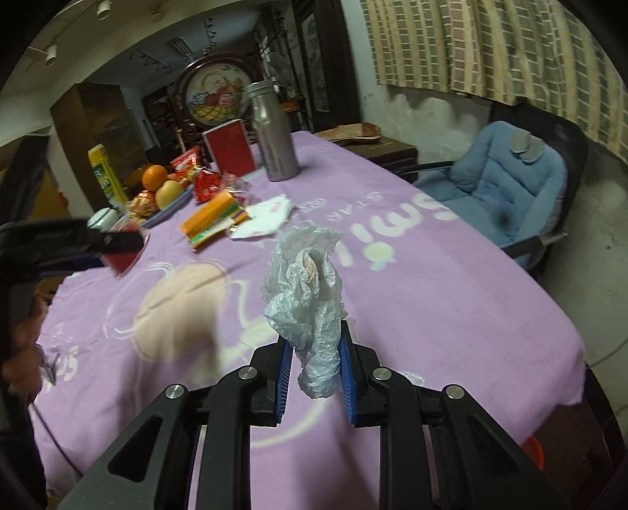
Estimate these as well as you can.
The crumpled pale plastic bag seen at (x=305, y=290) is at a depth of 0.108 m.
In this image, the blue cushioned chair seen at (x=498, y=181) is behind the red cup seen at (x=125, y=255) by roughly 0.430 m.
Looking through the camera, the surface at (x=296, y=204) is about 0.376 m away.
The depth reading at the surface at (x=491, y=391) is 0.121 m.
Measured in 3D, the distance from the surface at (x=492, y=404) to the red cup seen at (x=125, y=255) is 0.297 m.
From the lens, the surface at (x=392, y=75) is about 0.954 m away.
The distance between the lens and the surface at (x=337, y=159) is 0.480 m.
